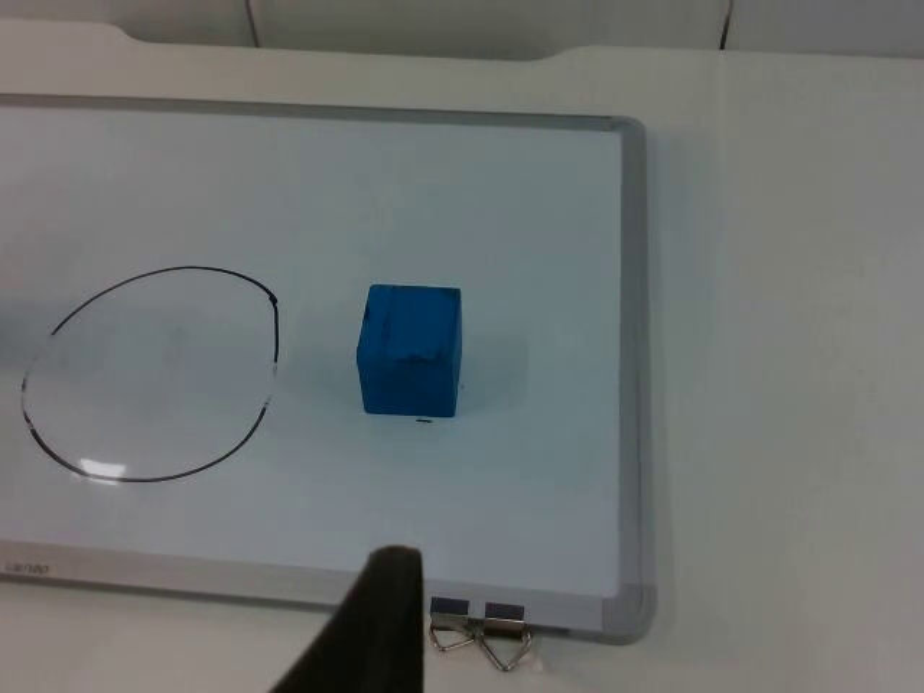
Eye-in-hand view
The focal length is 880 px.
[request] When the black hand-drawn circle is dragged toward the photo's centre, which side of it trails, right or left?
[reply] left
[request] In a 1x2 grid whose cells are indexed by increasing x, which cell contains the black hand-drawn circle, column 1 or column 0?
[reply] column 0
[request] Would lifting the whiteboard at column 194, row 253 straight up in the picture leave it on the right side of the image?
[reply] no
